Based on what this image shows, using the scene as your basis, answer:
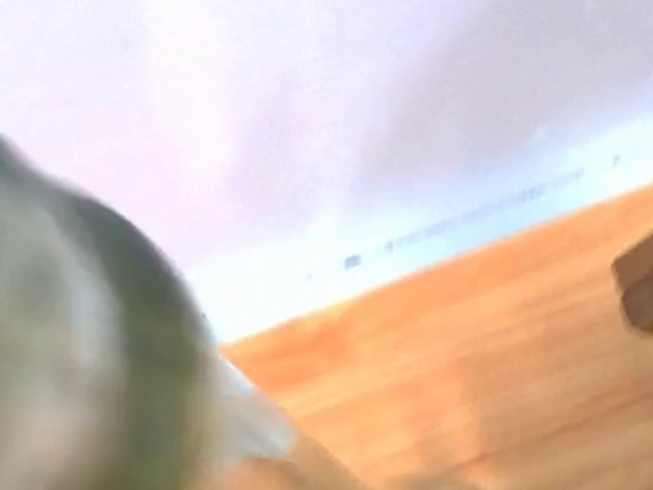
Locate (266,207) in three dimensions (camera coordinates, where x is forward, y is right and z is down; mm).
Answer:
(368, -24, -15)

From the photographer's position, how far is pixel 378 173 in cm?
37.0

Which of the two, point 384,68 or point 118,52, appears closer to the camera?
point 118,52

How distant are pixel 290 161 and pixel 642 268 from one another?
195 millimetres

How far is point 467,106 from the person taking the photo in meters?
0.35

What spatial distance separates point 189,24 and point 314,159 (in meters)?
0.08

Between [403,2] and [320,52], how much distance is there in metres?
0.03

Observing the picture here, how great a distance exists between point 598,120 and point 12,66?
238mm

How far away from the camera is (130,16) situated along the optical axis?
0.926ft

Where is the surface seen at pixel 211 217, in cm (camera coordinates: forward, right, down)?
(36.3, -4.6, -1.1)

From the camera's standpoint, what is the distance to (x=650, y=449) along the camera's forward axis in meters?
0.31

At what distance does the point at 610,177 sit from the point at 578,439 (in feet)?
0.43

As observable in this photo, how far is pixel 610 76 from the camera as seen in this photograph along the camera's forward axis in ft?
1.18

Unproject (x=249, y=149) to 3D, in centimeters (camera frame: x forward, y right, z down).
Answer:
(33.9, -2.8, -3.6)

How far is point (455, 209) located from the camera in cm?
39.6

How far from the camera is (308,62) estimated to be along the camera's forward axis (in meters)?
0.32

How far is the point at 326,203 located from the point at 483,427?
117 millimetres

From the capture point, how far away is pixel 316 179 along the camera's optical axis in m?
0.36

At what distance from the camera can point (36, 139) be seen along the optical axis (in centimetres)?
30.9
